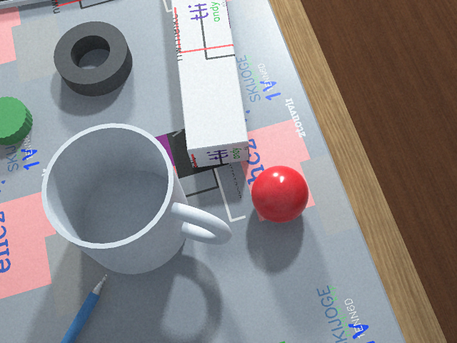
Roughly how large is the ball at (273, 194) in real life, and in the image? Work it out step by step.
True span ≈ 3.9 cm
Endpoints: (251, 194), (308, 194)
Span in the image = 308 - 251 = 57 px
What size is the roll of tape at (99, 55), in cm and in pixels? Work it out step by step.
True span ≈ 5.8 cm
Endpoints: (60, 75), (126, 42)
Span in the image = sqrt((126 - 60)^2 + (75 - 42)^2) = 74 px
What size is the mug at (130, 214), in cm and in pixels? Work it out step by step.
True span ≈ 10.7 cm
Endpoints: (69, 139), (168, 260)
Span in the image = sqrt((168 - 69)^2 + (260 - 139)^2) = 156 px
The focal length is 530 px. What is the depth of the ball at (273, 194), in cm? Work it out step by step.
Distance = focal length * true span / span in the image = 530 * 3.9 / 57 = 36.3 cm
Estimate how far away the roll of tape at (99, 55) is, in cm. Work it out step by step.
Distance = focal length * true span / span in the image = 530 * 5.8 / 74 = 41.5 cm
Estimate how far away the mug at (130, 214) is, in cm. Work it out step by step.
Distance = focal length * true span / span in the image = 530 * 10.7 / 156 = 36.4 cm
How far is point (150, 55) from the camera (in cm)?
44.2
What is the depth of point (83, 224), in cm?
38.4
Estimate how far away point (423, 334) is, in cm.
119.3
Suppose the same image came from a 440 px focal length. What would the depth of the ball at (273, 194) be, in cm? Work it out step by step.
Distance = focal length * true span / span in the image = 440 * 3.9 / 57 = 30.1 cm
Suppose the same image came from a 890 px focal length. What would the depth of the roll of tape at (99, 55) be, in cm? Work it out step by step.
Distance = focal length * true span / span in the image = 890 * 5.8 / 74 = 69.8 cm
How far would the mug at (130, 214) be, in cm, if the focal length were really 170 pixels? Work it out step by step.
Distance = focal length * true span / span in the image = 170 * 10.7 / 156 = 11.7 cm
